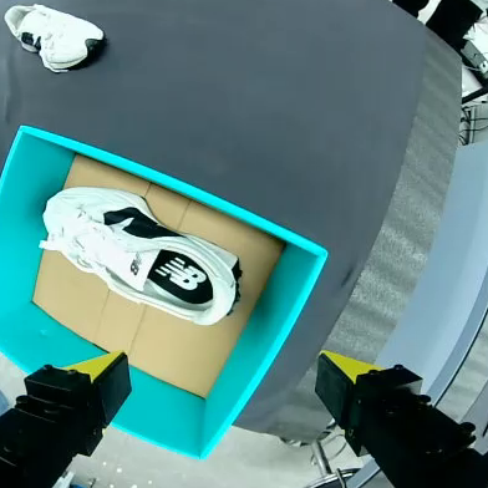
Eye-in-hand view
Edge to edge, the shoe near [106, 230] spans 9.2 centimetres.
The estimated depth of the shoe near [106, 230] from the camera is 26.7 centimetres.
